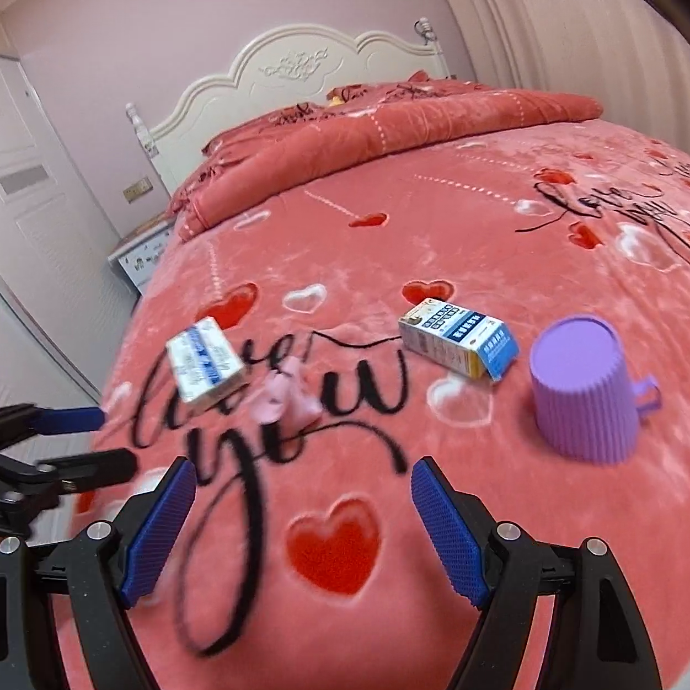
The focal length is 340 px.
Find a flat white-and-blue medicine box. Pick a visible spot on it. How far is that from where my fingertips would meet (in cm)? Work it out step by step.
Where the fingertips would meet: pixel (301, 468), depth ≈ 12.9 cm
Flat white-and-blue medicine box: pixel (206, 366), depth ≈ 29.5 cm
Forward = object depth − fingertip depth = 29.5 − 12.9 = 16.6 cm
Right of the fingertips ≈ -8.3 cm
Down from the fingertips ≈ -4.3 cm
Straight-line distance = √(forward² + right² + down²) = √(16.6² + (-8.3)² + (-4.3)²) = 19.1 cm
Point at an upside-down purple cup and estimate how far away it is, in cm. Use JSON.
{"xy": [582, 389], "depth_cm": 11.4}
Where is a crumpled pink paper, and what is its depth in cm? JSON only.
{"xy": [287, 399], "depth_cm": 21.9}
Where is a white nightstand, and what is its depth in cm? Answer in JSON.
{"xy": [140, 256], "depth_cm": 152.2}
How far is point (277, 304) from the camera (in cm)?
36.0
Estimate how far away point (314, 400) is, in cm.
24.2
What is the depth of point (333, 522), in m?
0.177
